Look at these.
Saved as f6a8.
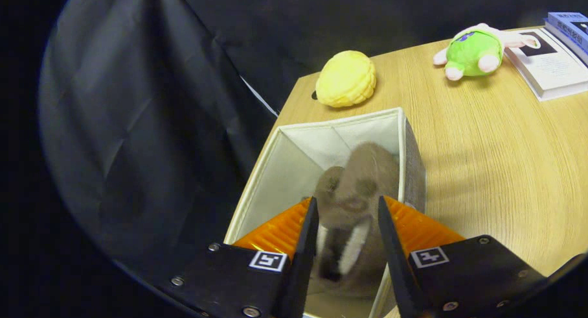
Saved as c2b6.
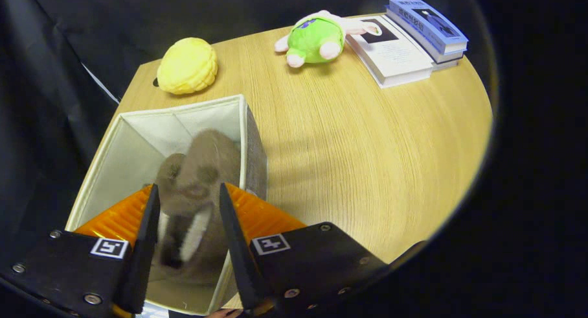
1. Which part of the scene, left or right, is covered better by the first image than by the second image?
left
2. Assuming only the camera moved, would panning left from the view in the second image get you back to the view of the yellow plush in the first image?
yes
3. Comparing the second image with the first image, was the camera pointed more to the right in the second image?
yes
